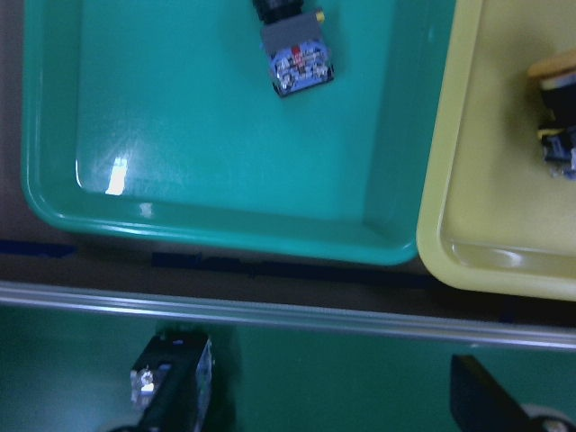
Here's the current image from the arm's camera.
### Is the camera more than 20 inches away from the surface at (508,49)?
no

### the depth at the surface at (59,220)? Use a full sentence.
Measured from the camera, the surface at (59,220) is 9.9 inches away.

### Say the depth of the surface at (136,151). Use a full sentence.
The distance from the camera to the surface at (136,151) is 10.5 inches.

### What's the length of the vector from the surface at (410,176) to the surface at (249,205)? Reply in plain English.
Straight-line distance, the surface at (410,176) to the surface at (249,205): 4.1 inches.

### how far is it the surface at (355,188) to the surface at (136,151)
Use a full sentence.
Measured point to point, the surface at (355,188) and the surface at (136,151) are 5.6 inches apart.

### Tell me the distance from the camera to the surface at (410,176). Use a full sentence.
Relative to the camera, the surface at (410,176) sits at a depth of 10.3 inches.

